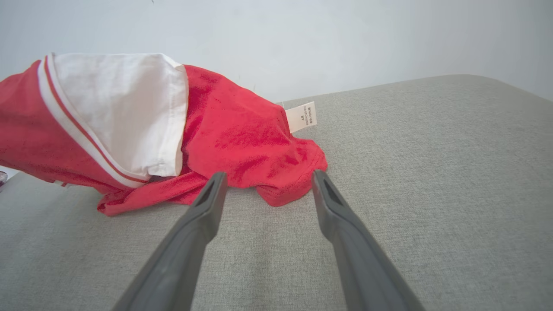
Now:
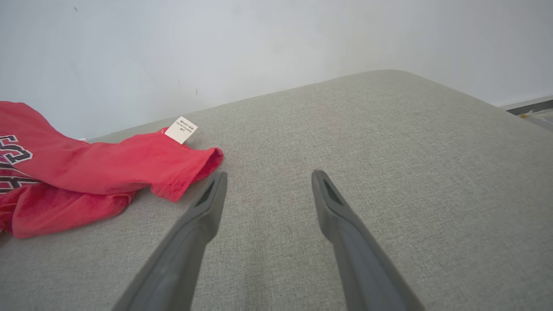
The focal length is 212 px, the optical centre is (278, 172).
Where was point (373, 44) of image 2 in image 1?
[451, 46]
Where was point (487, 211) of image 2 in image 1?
out of view
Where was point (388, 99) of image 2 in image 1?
[481, 109]
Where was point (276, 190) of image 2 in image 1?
[361, 200]
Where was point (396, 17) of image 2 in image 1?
[481, 18]
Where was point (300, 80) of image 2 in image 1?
[363, 81]
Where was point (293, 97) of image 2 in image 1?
[365, 98]
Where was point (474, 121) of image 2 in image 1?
out of view
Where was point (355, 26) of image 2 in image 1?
[432, 25]
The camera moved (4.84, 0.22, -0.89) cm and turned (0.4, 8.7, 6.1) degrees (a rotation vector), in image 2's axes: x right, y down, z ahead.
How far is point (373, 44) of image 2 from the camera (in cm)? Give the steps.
Match in image 1: (451, 46)
Lens distortion: too large to triangulate
Depth ≈ 55.3 cm
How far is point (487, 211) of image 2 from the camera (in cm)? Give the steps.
Match in image 1: out of view, so can't triangulate
Depth ≈ 15.7 cm
